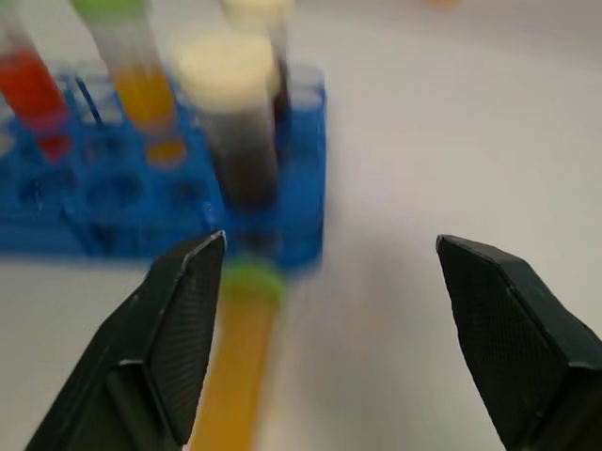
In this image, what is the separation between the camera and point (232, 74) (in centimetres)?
12.6

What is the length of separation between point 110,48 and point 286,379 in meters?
0.178

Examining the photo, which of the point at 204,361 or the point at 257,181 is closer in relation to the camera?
the point at 204,361

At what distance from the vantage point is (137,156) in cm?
21.5

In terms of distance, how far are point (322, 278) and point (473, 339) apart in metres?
0.123

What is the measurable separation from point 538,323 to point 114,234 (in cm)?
18.7

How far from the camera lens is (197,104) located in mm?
133

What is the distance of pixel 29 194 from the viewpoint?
0.641 ft

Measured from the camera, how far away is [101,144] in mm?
220

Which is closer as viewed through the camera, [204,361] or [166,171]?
[204,361]

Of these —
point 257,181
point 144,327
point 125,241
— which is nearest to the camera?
point 144,327

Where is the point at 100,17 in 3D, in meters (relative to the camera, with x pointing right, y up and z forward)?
(-0.091, 0.095, 0.168)

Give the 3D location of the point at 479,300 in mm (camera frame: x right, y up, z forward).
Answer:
(39, -16, 79)

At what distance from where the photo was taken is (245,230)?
177 mm

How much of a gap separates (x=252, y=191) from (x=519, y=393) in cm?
12.2

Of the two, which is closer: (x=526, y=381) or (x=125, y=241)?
(x=526, y=381)

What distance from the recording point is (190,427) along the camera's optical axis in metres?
0.073

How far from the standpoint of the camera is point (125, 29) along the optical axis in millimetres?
170

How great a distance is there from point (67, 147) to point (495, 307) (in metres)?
0.237

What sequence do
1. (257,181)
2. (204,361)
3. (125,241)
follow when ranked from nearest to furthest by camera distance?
1. (204,361)
2. (257,181)
3. (125,241)

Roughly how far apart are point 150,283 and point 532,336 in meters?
0.068

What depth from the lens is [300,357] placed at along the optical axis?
0.568 feet

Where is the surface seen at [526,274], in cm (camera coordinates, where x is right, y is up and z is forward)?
(4.4, -1.0, 7.1)
